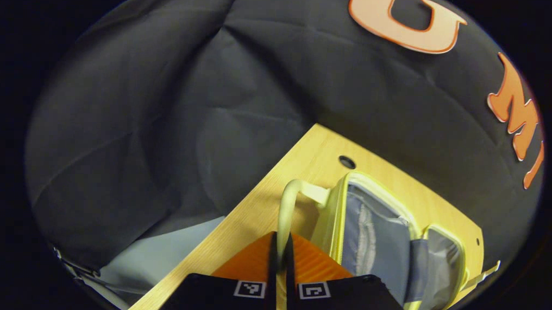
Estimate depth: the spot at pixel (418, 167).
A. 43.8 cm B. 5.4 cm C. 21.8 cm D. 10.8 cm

A

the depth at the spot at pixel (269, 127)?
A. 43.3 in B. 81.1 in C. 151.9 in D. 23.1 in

D

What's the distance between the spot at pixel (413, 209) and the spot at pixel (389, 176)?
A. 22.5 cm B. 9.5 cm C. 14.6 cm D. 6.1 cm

C

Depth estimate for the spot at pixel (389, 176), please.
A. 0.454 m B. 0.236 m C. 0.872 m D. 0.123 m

A

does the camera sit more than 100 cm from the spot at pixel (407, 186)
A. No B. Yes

A

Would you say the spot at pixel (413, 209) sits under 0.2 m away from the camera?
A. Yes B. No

B

